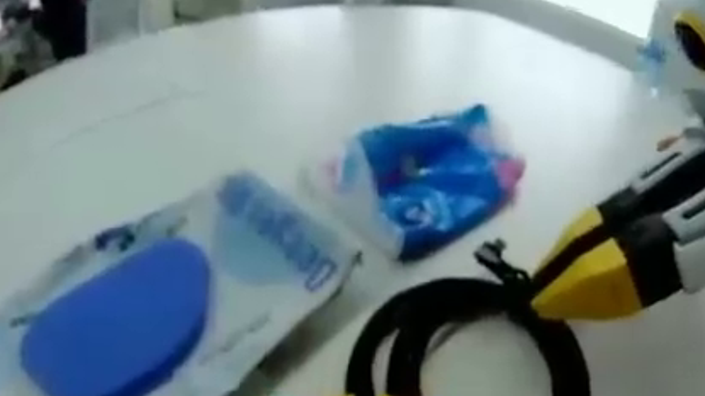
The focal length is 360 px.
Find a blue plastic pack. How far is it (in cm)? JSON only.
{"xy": [413, 186], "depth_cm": 21.3}
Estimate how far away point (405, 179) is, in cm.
21.5
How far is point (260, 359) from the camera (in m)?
0.13
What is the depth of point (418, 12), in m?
1.06
